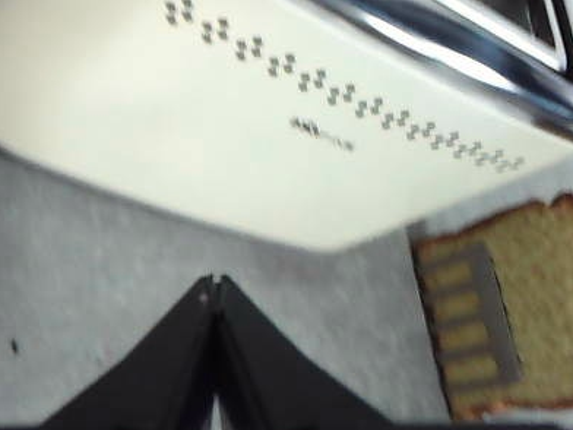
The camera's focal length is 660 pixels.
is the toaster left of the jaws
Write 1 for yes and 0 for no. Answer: 0
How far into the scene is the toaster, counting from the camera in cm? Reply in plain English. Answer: In this image, the depth of the toaster is roughly 20.4 cm.
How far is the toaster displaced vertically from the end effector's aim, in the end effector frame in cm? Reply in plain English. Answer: To line the gripper up with the toaster in its own frame, it must move 3.9 cm up.
